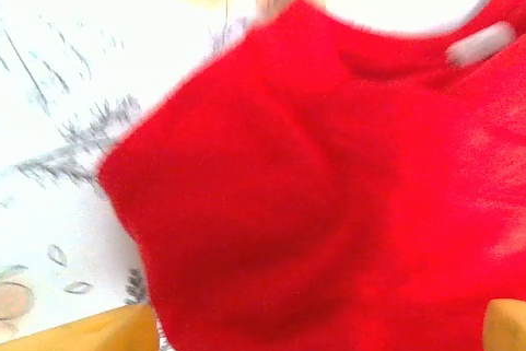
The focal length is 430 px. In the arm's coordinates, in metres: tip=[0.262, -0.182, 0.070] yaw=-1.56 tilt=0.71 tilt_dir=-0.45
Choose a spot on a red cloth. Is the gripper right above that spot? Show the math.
Red cloth: pixel (302, 277)
Going straight down, the gripper lands at: (266, 296)
Gap right in the picture ≈ 0.011 m
Gap up in the picture ≈ 0.006 m
Picture right, in the arm's axes = (cos(yaw), sin(yaw)) = (cos(-1.56), sin(-1.56)) = (0.011, -1.000)
Picture up, in the arm's axes = (-sin(yaw), cos(yaw)) = (1.000, 0.011)
Move = gap right × picture right + gap up × picture up = 0.011 × (0.011, -1.000) + 0.006 × (1.000, 0.011) = (0.006, -0.011) m
Goal = tip + move = (0.262, -0.182) + (0.006, -0.011) = (0.268, -0.193) m
Length of the move = √(0.006² + (-0.011)²) = 0.013 m
Lined up (within 0.02 m)? 0.013 < 0.02, so yes
